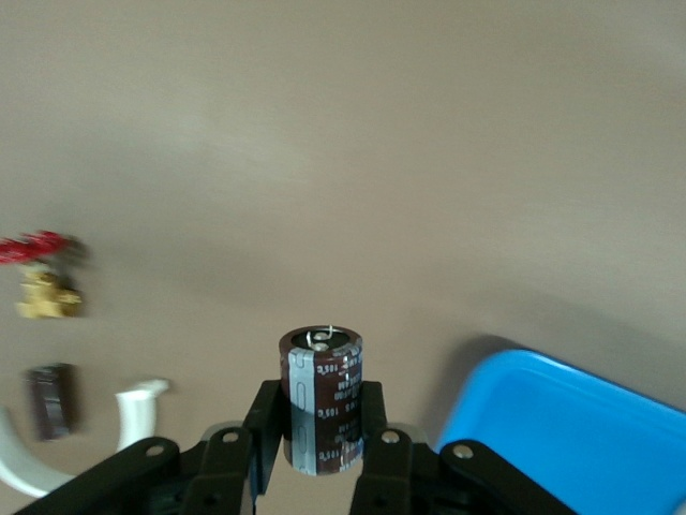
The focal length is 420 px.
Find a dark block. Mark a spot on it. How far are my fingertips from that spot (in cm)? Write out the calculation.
Where the fingertips would meet: at (320, 419), depth ≈ 16.4 cm
Dark block: at (53, 400), depth ≈ 36.1 cm
Ahead = object depth - fingertip depth = 36.1 - 16.4 = 19.7 cm
Right of the fingertips ≈ -24.7 cm
Down from the fingertips ≈ 5.9 cm
Distance = √(ahead² + right² + down²) = √(19.7² + (-24.7)² + 5.9²) = 32.1 cm
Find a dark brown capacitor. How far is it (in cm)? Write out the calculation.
Position in the image: (322, 398)
Opposite edges: (320, 326), (322, 474)
Size in the image = √((322 - 320)² + (474 - 326)²) = 148 px
Actual size ≈ 5.1 cm
Distance from the camera = focal length × actual size / size in the image = 420 × 5.1 / 148 = 14.5 cm
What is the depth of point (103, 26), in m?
0.339
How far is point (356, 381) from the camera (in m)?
0.144
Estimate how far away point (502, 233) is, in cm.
32.0
